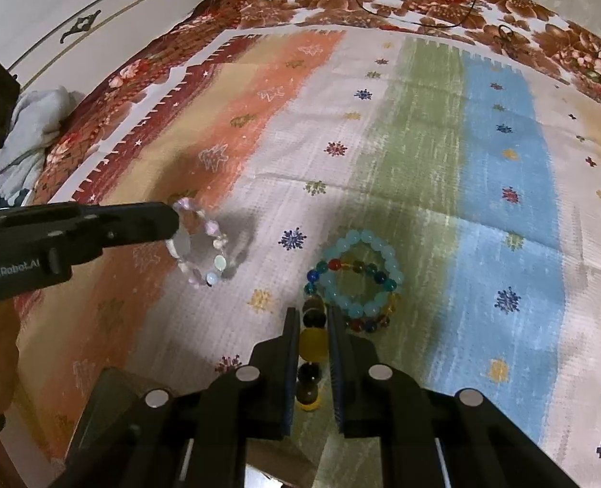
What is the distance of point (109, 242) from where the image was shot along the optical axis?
0.12 meters

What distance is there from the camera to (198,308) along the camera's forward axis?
0.23 meters

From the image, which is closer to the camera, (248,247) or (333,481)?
(333,481)

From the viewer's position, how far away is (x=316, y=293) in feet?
0.73

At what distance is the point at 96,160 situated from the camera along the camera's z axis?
0.38 m

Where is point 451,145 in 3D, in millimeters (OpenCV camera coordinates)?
(167, -111, 283)

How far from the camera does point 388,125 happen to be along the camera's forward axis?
0.31m

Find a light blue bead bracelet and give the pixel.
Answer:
(363,272)

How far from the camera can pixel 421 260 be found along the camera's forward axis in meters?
0.23

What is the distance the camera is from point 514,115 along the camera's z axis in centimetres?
29.8

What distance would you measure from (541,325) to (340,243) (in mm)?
190

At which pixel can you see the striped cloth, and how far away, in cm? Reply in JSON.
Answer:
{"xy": [507, 152], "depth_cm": 26.7}

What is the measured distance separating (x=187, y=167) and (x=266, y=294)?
7.65 inches

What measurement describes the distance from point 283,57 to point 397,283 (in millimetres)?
432

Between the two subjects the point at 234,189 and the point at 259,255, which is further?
the point at 234,189

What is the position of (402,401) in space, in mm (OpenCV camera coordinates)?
(26, 41, 65)

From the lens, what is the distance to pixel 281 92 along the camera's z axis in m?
0.38

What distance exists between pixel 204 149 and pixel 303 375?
0.30m

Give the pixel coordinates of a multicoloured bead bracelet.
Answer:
(358, 315)

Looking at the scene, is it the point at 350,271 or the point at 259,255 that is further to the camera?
the point at 259,255
